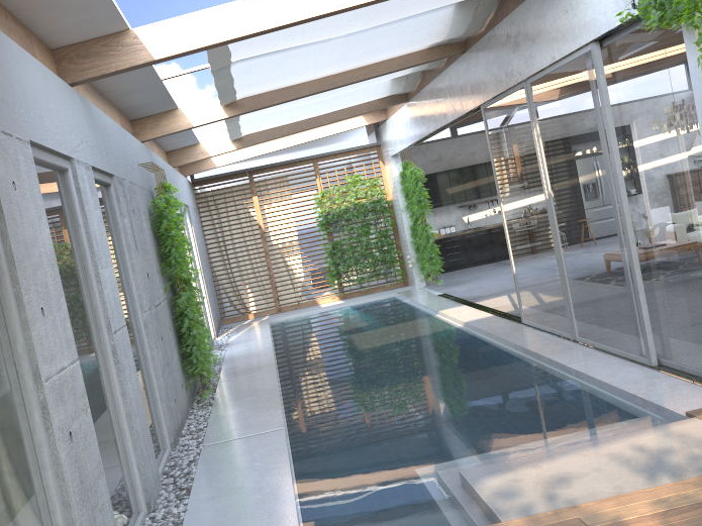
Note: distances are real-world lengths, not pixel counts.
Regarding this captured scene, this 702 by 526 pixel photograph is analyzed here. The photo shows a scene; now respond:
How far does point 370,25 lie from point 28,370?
203 inches

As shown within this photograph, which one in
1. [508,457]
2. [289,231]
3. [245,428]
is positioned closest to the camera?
[508,457]

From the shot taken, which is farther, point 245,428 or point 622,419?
point 245,428

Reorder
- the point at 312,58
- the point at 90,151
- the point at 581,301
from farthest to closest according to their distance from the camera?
the point at 312,58
the point at 581,301
the point at 90,151

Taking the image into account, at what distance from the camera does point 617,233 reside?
302 inches

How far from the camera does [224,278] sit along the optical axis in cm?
1896

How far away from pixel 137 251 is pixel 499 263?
1325 centimetres

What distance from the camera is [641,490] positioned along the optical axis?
15.5 ft

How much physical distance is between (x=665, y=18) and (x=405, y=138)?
10531 mm

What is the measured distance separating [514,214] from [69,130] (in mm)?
5906

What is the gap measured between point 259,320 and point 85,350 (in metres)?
13.0

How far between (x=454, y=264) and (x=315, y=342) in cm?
756

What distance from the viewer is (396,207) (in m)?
18.8

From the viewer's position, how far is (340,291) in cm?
1907

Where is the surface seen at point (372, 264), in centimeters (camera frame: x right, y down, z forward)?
(45, 2, 1910)

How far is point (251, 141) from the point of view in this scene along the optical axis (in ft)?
49.6

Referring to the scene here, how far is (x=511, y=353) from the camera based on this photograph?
31.7ft

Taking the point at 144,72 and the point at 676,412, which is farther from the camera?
the point at 144,72

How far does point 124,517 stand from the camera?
219 inches

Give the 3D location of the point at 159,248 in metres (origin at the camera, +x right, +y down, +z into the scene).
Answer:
(-2.07, -0.15, 9.64)

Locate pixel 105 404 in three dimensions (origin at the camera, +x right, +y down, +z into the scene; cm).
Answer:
(-157, 91, 570)

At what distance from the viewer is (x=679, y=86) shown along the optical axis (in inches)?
248
